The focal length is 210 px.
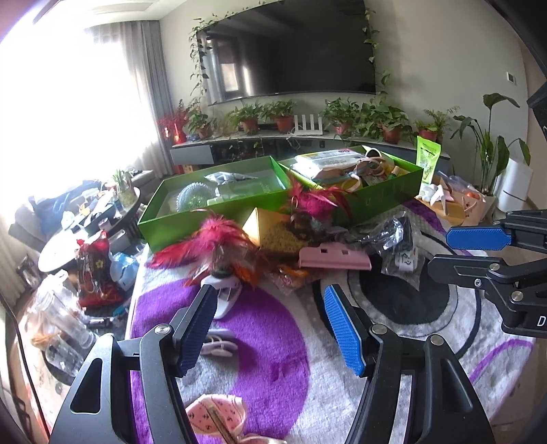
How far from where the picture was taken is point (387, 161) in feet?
1.208

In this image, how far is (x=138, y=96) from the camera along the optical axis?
6.412 feet

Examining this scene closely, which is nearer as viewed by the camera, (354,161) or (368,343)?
(368,343)

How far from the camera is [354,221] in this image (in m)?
0.346

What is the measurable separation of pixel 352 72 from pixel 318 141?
0.674 metres

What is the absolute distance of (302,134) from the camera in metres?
1.527

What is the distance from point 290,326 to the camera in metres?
0.222

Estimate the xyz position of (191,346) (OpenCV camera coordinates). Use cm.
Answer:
(-3.1, 4.4, 7.0)

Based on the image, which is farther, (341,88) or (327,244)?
(341,88)

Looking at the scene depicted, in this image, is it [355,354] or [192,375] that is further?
[192,375]

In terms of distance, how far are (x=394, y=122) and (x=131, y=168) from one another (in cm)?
283.7

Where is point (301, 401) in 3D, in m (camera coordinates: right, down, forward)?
(0.027, 0.157, 0.151)

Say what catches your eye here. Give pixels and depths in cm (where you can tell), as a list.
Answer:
- dark plastic bag [397,239]: 22.9 cm
- pink clip [333,261]: 26.2 cm
- clear spiky ball [191,198]
- yellow pyramid-shaped box [263,225]: 25.2 cm
- pink patterned ribbon [212,417]
- white clip [226,290]

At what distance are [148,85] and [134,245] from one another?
8.371 ft

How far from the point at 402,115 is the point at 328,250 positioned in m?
1.325

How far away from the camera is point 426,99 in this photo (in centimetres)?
100.8

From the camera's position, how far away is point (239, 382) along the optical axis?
173 millimetres

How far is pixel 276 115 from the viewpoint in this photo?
1532 millimetres
